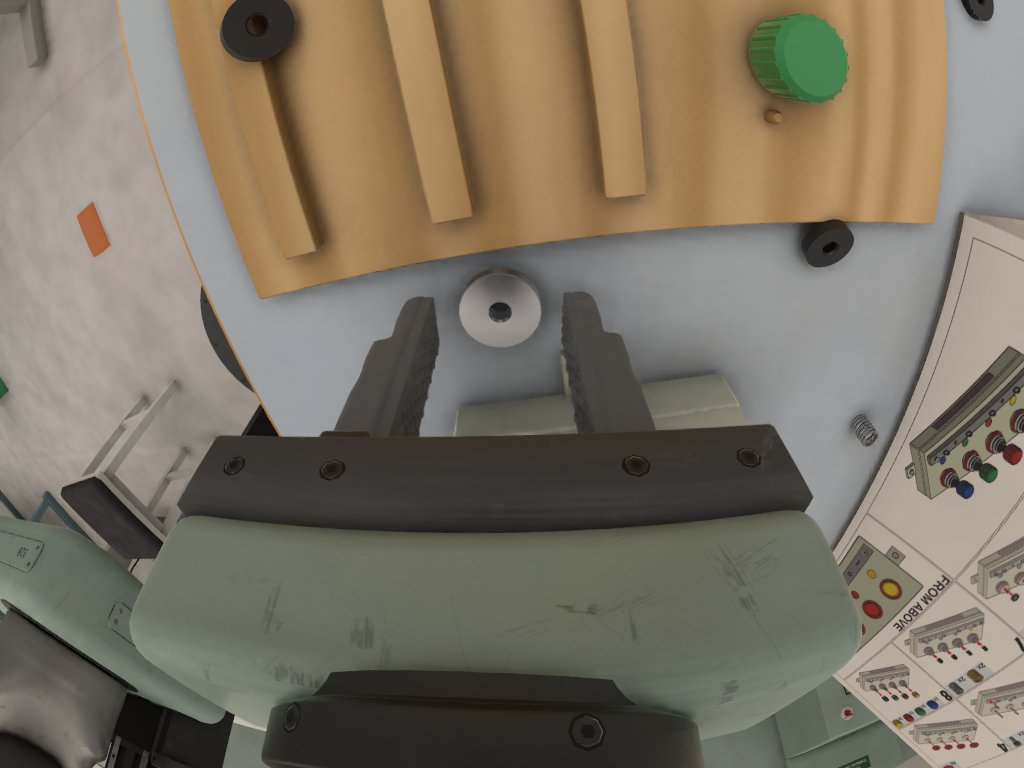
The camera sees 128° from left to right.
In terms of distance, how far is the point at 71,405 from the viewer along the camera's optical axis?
4.039 feet

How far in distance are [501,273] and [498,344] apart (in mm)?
29

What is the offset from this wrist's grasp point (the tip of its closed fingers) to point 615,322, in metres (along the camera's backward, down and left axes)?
(-0.016, -0.001, -0.045)

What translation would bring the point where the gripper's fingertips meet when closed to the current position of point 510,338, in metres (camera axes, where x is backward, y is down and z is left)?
(-0.011, 0.006, -0.004)

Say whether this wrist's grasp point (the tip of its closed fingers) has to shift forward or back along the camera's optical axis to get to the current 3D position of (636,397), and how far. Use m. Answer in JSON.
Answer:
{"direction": "back", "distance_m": 0.056}

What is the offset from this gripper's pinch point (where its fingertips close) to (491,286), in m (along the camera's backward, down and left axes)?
(0.002, -0.011, 0.003)

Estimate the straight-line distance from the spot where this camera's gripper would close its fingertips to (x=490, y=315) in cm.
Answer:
0.7

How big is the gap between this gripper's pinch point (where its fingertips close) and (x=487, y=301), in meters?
0.008

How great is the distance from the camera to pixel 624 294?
0.170 m

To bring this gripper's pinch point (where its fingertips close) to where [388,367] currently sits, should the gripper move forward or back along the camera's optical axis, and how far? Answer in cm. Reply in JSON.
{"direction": "back", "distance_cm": 4.3}

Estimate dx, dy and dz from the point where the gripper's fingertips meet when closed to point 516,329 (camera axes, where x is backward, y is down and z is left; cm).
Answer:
(-0.9, 0.3, -0.6)

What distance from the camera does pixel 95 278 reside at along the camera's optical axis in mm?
938

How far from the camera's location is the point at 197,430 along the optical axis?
50.42 inches

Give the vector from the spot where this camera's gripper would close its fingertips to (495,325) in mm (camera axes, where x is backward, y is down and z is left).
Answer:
(-8, 2, 2)

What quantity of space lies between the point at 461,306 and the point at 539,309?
0.028 meters

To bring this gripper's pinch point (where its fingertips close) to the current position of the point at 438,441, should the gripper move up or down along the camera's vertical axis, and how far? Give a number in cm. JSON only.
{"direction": "down", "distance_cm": 3.3}

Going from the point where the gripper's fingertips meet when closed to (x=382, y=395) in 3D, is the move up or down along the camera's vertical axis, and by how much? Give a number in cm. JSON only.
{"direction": "down", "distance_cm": 2.6}

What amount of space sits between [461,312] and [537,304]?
0.028 metres

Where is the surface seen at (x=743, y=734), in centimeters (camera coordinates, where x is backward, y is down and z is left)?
(-151.9, 164.1, -108.4)

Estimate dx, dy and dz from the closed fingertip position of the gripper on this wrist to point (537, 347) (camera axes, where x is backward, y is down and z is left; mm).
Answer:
(-23, 9, -15)
